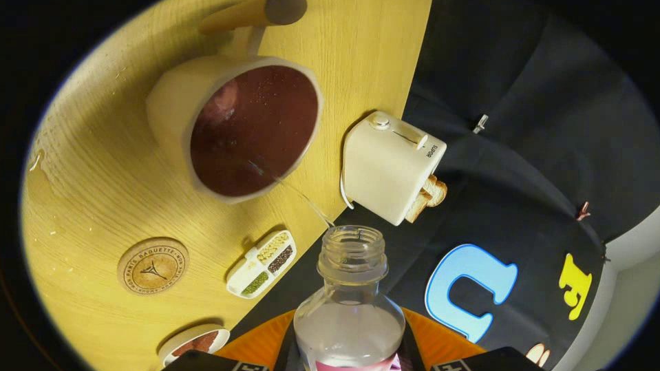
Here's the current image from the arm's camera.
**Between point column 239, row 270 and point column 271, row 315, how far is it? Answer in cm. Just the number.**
26.1

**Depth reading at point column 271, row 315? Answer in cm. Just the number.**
48.0

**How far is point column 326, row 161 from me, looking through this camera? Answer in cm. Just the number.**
41.0

